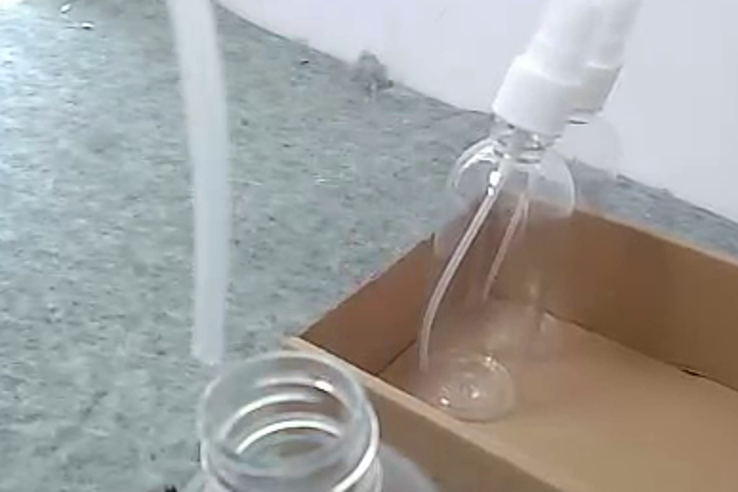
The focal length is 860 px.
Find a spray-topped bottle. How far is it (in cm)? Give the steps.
Pixel: (512, 185)
Edges: (448, 186), (571, 212)
Apparent size = √((571 − 448)² + (212 − 186)²) = 126 px
Actual size ≈ 4.1 cm
Depth = focal length × actual size ÷ apparent size = 860 × 4.1 ÷ 126 = 28.0 cm
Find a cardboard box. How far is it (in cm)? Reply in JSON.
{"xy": [691, 449], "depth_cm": 31.0}
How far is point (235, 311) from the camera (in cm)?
35.4
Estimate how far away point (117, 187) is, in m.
0.428
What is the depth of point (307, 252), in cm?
39.6
